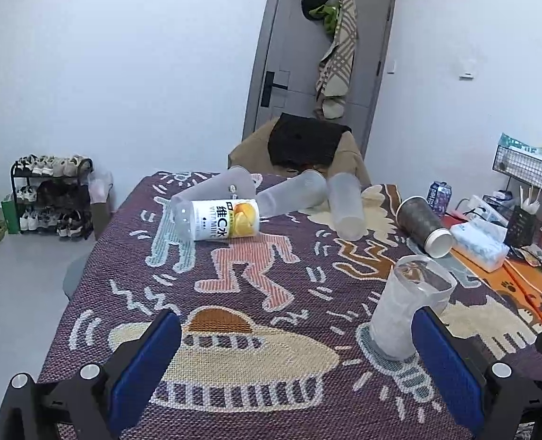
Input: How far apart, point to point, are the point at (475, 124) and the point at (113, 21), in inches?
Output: 83.1 in
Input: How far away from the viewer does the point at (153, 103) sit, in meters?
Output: 1.616 m
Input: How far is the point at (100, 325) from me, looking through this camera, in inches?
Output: 9.7 in
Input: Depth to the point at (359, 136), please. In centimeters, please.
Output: 195.0 cm
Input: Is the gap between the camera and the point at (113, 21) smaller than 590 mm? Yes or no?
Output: no
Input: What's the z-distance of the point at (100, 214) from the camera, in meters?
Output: 1.652 m
